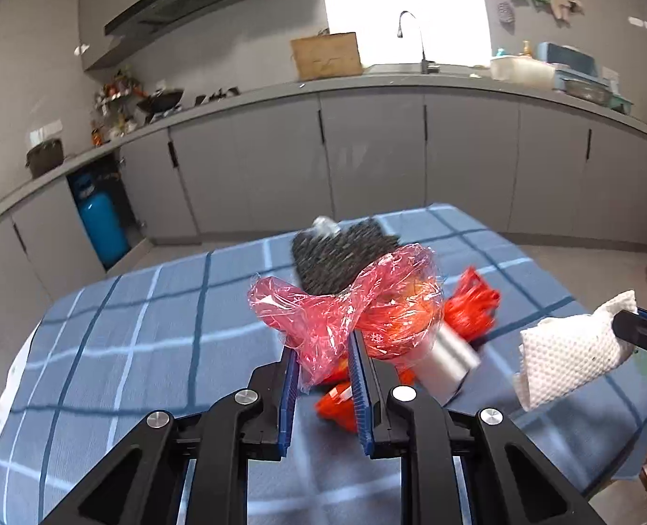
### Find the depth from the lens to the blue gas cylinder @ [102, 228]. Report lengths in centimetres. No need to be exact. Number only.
139

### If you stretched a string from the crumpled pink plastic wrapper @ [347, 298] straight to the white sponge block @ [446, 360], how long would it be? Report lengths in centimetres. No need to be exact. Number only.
13

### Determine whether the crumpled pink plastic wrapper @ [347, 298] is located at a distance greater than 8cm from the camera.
yes

